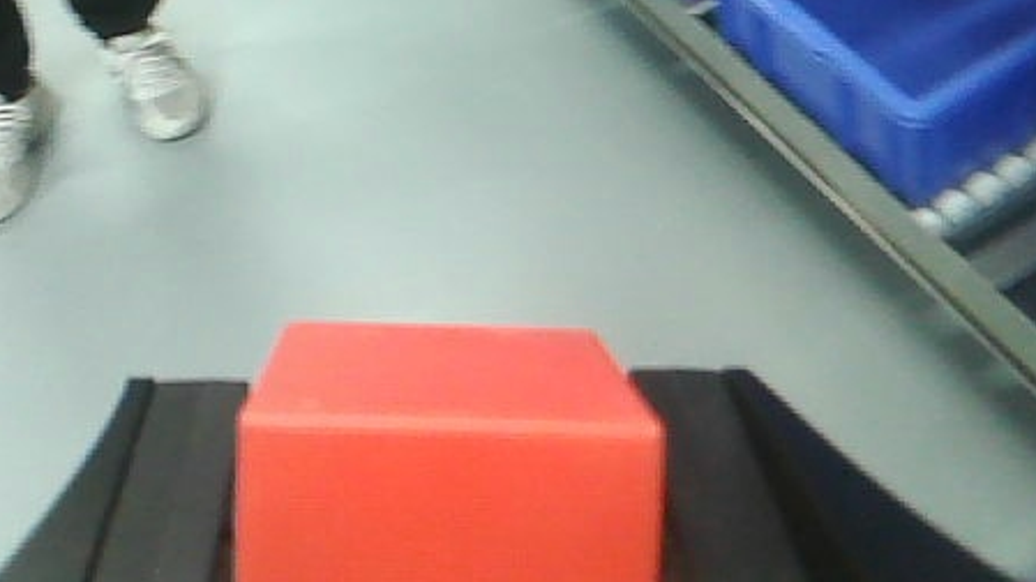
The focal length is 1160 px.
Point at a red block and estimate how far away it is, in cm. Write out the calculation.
Position in the image: (448, 490)
Edges: (236, 530), (661, 530)
Size in the image = 661 - 236 = 425 px
Actual size: about 3.2 cm
Distance from the camera = focal length * actual size / size in the image = 1160 * 3.2 / 425 = 8.7 cm
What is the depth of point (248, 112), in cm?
158.0
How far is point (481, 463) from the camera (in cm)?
8.5
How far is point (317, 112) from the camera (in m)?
1.57
